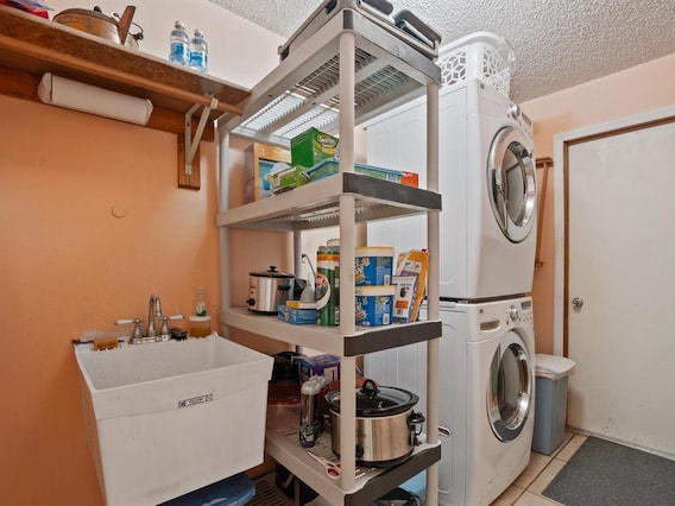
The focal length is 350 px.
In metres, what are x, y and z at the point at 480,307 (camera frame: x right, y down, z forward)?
(0.62, 0.23, 1.53)

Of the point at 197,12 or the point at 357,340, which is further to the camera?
the point at 197,12

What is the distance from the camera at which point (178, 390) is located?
3.06ft

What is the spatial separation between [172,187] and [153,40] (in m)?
0.60

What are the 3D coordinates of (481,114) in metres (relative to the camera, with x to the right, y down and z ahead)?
(0.64, -0.61, 1.56)

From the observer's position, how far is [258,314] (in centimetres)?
146

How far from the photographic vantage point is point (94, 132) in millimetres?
1345

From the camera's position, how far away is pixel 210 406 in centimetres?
100

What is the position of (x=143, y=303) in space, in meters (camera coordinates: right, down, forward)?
(-0.78, 0.20, 1.44)

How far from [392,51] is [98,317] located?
138 centimetres

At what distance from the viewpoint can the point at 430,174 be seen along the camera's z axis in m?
1.23

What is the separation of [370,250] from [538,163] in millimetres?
2178

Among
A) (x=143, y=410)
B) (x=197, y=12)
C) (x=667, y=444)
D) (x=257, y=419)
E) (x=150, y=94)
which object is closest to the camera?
(x=143, y=410)

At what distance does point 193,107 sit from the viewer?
146 cm

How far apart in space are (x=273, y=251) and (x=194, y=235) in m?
0.41

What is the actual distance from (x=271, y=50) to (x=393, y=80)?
0.93 m

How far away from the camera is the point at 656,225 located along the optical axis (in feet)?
7.15

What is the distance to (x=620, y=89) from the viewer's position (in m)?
2.32

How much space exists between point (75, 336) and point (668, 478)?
2.94 meters

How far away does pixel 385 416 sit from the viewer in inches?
43.4

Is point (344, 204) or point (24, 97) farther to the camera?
point (24, 97)

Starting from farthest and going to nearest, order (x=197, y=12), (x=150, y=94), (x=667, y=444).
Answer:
(x=667, y=444), (x=197, y=12), (x=150, y=94)

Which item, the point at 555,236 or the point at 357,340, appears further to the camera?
the point at 555,236
